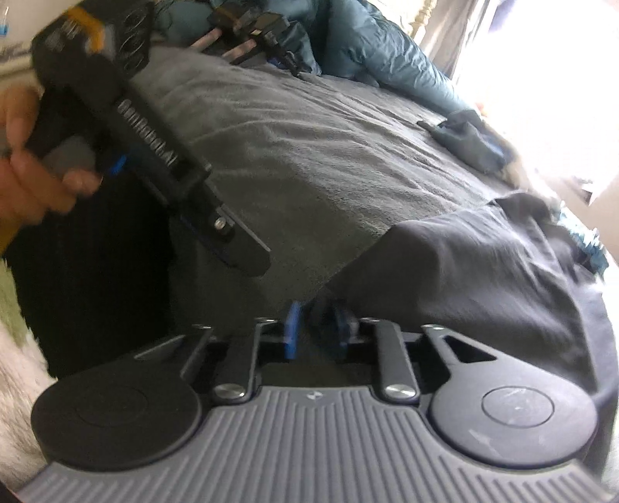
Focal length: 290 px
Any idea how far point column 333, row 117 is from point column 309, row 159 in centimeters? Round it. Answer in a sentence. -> A straight line from point column 333, row 117 to point column 309, row 159 would be 18 cm long.
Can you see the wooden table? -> no
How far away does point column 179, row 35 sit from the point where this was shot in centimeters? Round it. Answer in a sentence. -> The camera depth at point column 179, row 35 is 56 cm.
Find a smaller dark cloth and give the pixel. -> column 468, row 139
